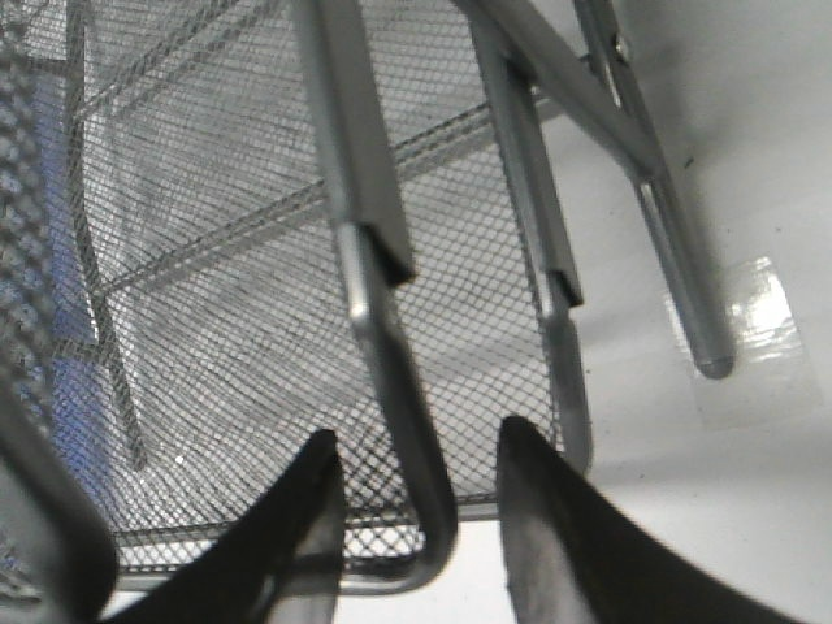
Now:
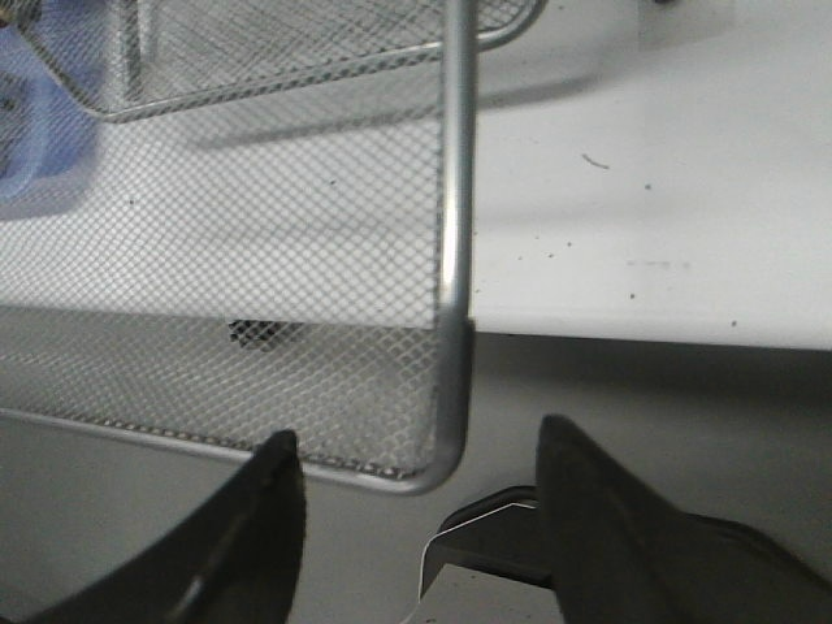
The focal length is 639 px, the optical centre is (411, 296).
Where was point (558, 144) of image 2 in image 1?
hidden
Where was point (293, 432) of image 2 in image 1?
on the gripper
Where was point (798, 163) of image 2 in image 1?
out of view
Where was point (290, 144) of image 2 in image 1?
hidden
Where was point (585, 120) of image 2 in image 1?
[660, 516]
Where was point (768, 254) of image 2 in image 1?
out of view
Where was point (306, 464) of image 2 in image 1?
on the gripper
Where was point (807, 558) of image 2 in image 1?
out of view
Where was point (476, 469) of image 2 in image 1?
hidden
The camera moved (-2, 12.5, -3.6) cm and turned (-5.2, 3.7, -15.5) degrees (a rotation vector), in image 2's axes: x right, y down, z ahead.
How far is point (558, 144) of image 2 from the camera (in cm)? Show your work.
Same point in image 1: hidden, so can't triangulate
Depth ≈ 23.6 cm
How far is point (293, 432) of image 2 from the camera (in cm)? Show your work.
Same point in image 1: it moves with the camera, so can't triangulate
Depth ≈ 11.1 cm
